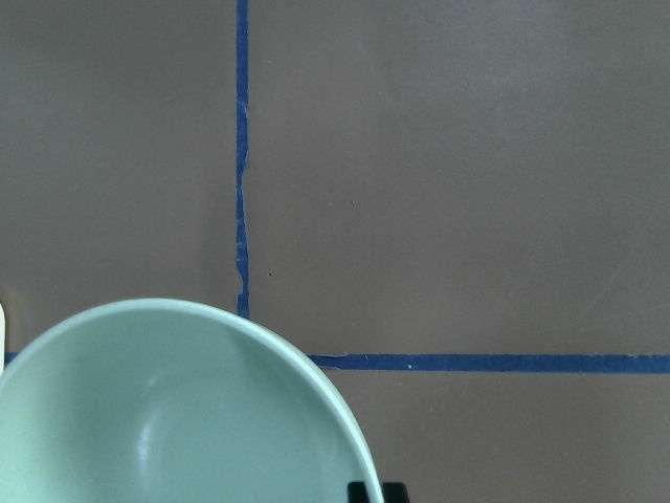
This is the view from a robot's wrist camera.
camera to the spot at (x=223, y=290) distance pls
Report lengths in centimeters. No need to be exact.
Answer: Roughly 34 cm.
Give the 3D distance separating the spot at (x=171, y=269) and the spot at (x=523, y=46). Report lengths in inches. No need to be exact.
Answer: Roughly 11 in.
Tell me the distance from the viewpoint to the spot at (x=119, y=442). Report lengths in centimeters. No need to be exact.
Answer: Roughly 19 cm.
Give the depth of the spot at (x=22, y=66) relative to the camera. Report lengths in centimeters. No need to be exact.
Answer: Roughly 43 cm.
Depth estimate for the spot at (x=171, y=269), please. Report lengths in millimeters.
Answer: Roughly 356 mm.
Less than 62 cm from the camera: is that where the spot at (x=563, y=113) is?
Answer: Yes.
